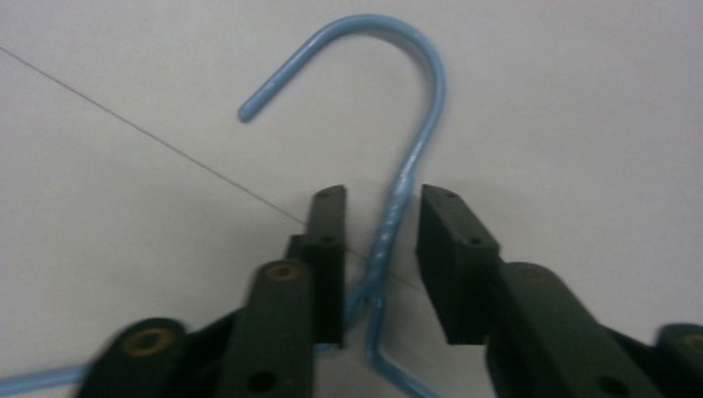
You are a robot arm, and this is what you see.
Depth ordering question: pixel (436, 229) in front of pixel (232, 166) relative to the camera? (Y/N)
Y.
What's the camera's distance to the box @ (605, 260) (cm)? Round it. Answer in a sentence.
I'd need a view that shows the box, and this one doesn't.
